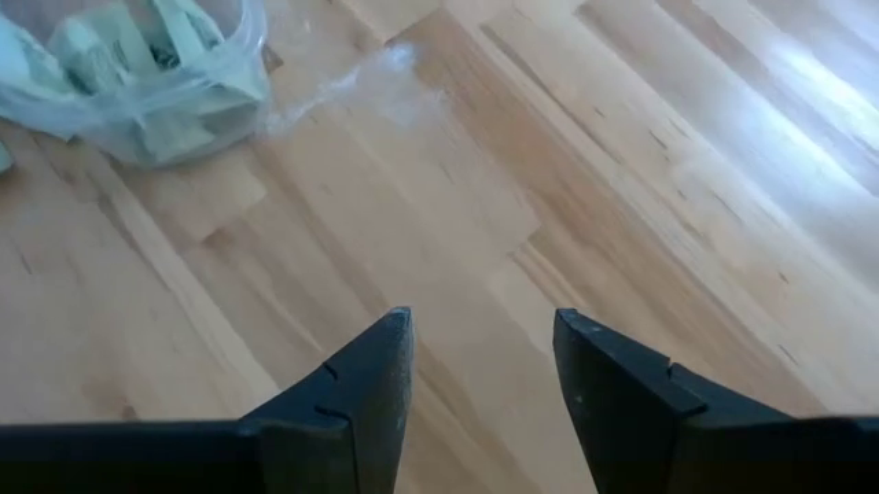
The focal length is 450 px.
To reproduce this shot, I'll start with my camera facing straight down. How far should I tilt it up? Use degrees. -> Around 16°
